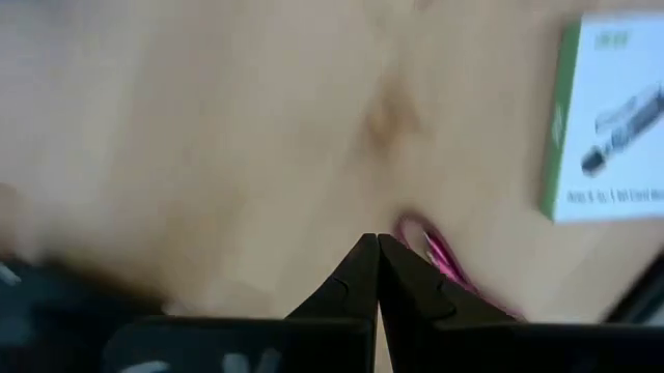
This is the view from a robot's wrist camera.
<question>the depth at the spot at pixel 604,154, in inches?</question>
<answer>8.0 in</answer>
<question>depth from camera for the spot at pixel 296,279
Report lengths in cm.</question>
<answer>24.1 cm</answer>
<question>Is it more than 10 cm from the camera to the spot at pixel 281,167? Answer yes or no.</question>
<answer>yes</answer>
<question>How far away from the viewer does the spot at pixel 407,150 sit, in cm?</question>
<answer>21.6 cm</answer>
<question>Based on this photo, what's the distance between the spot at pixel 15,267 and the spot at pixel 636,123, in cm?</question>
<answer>40.9 cm</answer>
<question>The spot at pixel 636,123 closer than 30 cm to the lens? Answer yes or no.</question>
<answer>yes</answer>
